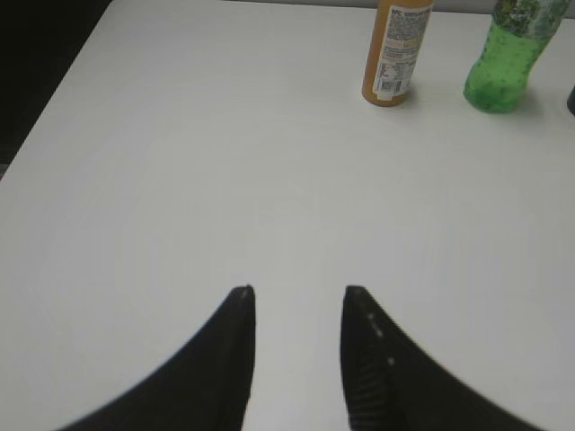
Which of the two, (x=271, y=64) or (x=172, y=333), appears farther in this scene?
(x=271, y=64)

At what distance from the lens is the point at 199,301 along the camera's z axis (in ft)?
1.121

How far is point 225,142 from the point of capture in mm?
451

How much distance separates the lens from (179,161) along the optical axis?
0.433 m

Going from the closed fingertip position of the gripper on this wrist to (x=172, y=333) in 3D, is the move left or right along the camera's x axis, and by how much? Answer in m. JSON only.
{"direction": "left", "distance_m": 0.088}

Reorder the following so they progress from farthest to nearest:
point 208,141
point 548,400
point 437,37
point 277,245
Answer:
point 437,37, point 208,141, point 277,245, point 548,400

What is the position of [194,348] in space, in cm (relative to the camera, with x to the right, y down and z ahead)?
(-1.8, 2.8, 8.5)

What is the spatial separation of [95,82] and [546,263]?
1.616ft

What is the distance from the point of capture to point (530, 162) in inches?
17.43

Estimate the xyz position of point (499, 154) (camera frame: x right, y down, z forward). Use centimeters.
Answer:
(21.1, -4.8, 44.9)

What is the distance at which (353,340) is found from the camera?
0.101m

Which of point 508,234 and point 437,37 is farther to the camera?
point 437,37

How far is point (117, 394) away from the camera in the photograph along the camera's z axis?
0.299m

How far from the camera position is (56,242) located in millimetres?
372

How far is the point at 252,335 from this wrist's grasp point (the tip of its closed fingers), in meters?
0.016

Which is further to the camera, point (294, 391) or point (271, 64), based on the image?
point (271, 64)

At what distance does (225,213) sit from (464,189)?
22.5 centimetres

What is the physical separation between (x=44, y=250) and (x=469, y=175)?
1.272ft

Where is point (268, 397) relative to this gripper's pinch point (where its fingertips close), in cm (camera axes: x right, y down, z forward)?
(-1.7, 9.9, 18.0)

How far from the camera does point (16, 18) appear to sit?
577 mm

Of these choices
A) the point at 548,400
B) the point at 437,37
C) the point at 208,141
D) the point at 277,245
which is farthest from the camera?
the point at 437,37

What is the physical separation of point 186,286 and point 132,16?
1.372ft

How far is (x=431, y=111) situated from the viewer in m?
0.489

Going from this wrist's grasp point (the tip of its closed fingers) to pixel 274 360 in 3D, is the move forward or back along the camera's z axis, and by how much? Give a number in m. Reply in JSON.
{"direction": "forward", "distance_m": 0.195}

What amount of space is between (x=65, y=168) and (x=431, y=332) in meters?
0.358

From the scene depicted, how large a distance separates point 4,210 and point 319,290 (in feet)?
0.932

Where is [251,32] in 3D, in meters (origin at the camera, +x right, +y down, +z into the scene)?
(-0.051, -0.222, 0.578)
